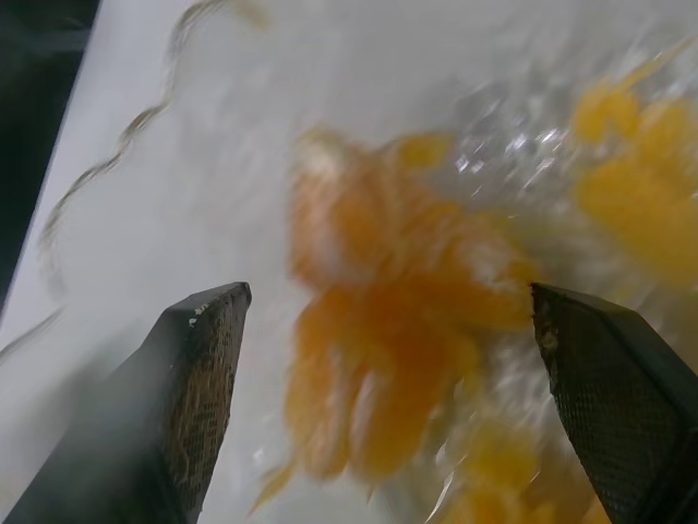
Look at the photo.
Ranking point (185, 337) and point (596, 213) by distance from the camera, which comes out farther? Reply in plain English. That would be point (596, 213).
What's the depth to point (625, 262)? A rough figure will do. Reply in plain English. About 10 cm.
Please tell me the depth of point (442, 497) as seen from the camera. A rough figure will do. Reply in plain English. It's roughly 11 cm from the lens.
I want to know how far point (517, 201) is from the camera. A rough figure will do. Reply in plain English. 11 cm, roughly.
